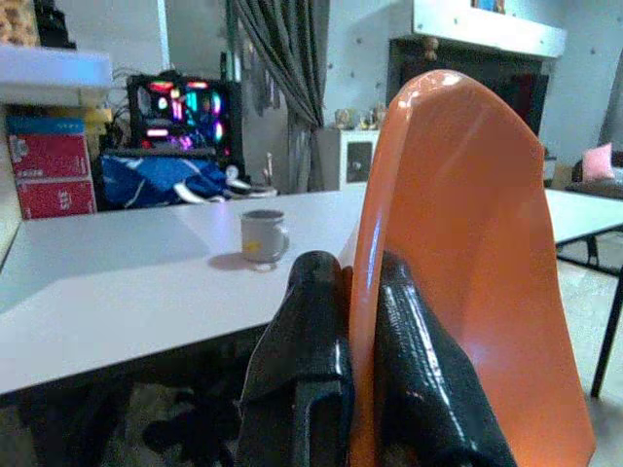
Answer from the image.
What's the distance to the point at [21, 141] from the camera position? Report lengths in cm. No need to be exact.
86 cm
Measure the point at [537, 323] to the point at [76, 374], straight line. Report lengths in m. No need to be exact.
0.39 m
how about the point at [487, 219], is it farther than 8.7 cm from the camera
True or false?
true
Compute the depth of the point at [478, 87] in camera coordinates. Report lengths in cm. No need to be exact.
11 cm
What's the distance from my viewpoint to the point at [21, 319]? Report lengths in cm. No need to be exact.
46 cm
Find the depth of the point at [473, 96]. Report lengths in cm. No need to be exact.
11 cm
